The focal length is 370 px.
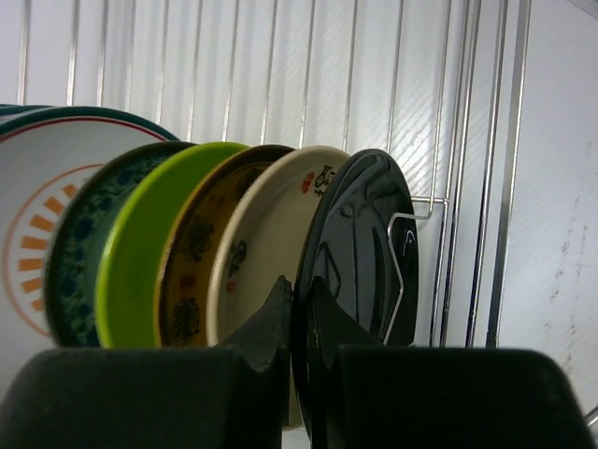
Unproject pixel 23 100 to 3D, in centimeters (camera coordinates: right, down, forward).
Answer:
(-26.9, -12.2, 34.9)

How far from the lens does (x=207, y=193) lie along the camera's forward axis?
166 millimetres

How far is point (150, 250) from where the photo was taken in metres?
0.167

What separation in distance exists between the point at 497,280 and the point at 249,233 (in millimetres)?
178

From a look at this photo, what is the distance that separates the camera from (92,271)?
0.607 ft

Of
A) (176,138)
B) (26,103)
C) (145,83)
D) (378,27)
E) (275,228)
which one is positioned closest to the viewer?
(275,228)

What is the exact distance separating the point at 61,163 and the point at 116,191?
0.033m

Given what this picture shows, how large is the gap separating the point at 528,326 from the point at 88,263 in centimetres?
26.9

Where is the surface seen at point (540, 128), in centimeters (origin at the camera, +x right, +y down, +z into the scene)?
(15.6, -6.5, 23.9)

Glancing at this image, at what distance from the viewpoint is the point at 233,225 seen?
0.148m

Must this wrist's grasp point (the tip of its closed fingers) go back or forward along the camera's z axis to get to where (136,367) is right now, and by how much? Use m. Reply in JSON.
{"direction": "back", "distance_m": 0.116}

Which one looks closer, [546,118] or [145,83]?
[546,118]

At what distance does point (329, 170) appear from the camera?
0.650 feet

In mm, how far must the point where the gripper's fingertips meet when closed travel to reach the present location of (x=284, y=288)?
22

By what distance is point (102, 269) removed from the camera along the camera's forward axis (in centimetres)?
15.0

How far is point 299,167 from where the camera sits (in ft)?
0.583

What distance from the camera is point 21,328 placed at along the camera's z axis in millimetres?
186

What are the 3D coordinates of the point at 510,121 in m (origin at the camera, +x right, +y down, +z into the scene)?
(0.138, -0.071, 0.243)

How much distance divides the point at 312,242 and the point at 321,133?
162mm

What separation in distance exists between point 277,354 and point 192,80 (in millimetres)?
285

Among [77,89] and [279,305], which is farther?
[77,89]

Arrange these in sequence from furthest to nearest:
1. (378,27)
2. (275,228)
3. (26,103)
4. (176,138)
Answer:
(26,103) > (378,27) > (176,138) > (275,228)

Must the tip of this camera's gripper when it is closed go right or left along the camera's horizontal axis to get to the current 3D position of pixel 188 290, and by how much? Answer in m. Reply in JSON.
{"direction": "left", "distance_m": 0.050}

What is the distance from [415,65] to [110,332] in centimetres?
24.8

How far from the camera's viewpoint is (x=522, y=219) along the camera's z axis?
0.794ft

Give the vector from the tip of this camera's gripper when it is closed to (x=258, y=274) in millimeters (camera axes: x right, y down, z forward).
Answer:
(-19, -2, 20)

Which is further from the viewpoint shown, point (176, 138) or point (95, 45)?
point (95, 45)
